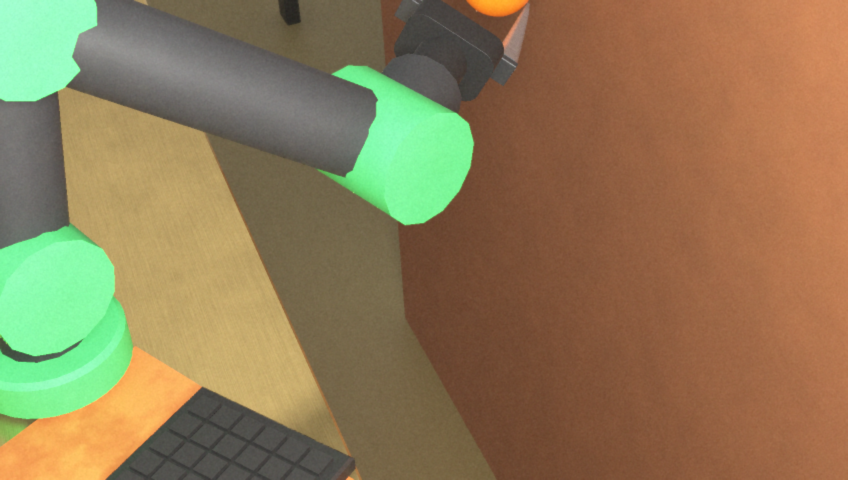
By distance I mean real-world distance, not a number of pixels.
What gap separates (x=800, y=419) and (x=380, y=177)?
37.3 cm

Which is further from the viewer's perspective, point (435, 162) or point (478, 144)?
point (478, 144)

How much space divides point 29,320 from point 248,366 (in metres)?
0.160

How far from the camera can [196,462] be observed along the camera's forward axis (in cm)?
78.2

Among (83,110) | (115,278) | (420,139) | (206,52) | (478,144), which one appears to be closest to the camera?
(206,52)

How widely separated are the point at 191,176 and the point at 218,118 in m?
0.289

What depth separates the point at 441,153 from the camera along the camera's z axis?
0.844 m

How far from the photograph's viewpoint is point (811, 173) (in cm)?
81.0

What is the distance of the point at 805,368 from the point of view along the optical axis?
0.884 m

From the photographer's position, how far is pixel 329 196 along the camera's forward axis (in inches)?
92.49

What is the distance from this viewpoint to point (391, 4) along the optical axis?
1643 mm

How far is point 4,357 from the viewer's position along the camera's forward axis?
838mm

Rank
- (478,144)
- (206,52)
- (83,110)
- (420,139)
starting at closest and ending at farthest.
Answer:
(206,52)
(420,139)
(83,110)
(478,144)

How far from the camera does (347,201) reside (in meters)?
2.334

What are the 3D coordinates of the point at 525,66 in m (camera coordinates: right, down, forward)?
(0.105, -0.179, 1.243)

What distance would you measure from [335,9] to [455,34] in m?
2.067

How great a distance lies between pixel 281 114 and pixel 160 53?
0.090m

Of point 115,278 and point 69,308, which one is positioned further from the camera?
point 115,278

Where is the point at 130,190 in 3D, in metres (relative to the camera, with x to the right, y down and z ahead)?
(-0.255, -0.043, 1.046)

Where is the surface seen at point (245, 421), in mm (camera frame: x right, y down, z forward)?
(-119, 122, 805)

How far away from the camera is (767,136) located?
2.786 ft

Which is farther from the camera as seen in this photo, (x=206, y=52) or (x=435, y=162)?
(x=435, y=162)

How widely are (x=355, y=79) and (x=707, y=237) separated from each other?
0.320 metres
